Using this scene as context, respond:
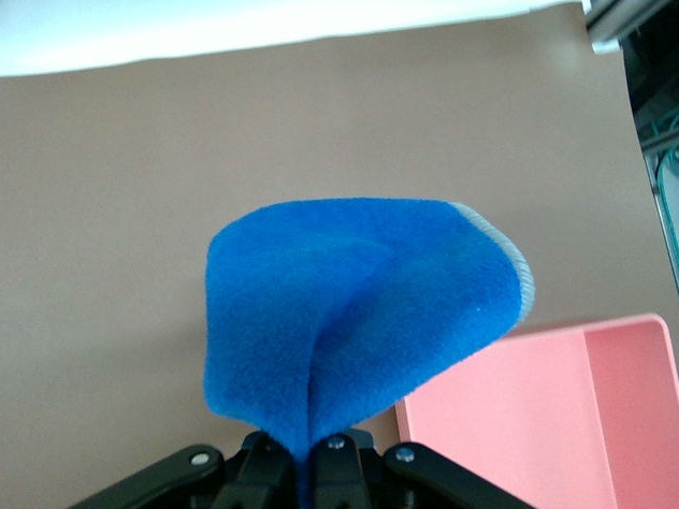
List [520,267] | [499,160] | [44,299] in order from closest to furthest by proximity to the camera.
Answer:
[520,267], [44,299], [499,160]

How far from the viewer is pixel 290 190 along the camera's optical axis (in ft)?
1.454

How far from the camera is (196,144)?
440mm

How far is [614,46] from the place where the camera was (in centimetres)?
49.0

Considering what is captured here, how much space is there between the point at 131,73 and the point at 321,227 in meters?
0.412

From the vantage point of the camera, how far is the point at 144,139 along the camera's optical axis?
0.436 m

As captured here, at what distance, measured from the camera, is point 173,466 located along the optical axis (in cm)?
10.6

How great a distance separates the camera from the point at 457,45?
0.476m

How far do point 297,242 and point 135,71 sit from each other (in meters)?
0.414

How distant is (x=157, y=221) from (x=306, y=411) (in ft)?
1.218

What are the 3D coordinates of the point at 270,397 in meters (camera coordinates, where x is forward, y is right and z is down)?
(0.111, -0.019, 0.039)

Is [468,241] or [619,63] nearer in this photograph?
[468,241]

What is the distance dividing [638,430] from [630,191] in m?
0.261

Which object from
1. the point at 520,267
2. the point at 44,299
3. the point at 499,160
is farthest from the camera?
the point at 499,160

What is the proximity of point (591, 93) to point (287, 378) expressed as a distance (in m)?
0.532

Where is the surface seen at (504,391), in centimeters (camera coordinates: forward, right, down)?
(44.0, 17.6, 14.7)

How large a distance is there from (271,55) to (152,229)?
22.8 centimetres

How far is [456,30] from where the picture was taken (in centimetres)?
47.7

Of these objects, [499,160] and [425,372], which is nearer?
[425,372]

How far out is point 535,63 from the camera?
481mm

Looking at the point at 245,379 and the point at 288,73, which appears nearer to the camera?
the point at 245,379

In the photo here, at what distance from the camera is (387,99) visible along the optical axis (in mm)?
462

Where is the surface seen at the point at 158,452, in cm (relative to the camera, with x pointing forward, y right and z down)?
(40.6, -17.8, 19.5)
